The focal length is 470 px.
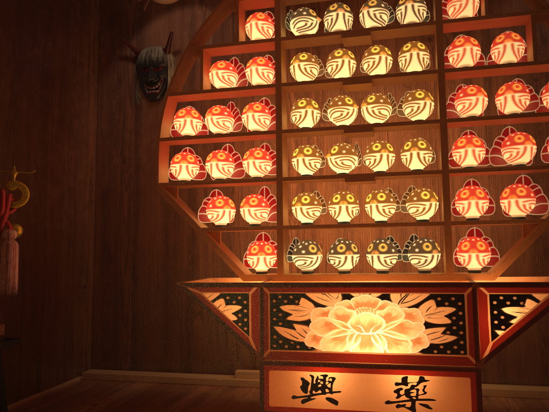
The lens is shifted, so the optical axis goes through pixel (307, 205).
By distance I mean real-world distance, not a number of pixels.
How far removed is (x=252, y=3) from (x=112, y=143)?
1.37 m

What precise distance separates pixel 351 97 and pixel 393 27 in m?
0.68

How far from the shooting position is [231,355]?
110 inches

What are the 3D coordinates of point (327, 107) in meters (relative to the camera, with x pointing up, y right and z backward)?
(0.46, 0.09, -2.22)

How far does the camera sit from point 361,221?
2.70 metres

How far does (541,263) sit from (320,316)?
1.31 meters

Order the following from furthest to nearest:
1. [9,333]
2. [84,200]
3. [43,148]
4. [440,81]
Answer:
[84,200] → [43,148] → [9,333] → [440,81]

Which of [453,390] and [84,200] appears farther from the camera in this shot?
[84,200]

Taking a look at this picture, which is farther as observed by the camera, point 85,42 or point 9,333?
point 85,42

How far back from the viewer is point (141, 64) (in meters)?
2.95

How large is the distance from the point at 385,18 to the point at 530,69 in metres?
0.67

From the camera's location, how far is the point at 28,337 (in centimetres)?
247

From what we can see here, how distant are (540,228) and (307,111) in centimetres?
110

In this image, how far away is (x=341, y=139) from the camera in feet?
9.06

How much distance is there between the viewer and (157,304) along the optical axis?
2902 millimetres

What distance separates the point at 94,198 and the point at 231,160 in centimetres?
128

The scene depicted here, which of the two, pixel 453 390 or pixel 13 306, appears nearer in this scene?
pixel 453 390

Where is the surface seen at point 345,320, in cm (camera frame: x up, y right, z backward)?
(-46, 15, -192)

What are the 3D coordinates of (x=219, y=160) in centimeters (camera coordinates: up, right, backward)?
(21, -41, -222)

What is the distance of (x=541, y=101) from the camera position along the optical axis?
2.10 metres

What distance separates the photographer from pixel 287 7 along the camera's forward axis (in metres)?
2.89

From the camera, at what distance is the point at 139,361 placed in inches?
114

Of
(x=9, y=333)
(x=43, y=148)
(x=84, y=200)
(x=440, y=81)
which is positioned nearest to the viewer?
(x=440, y=81)
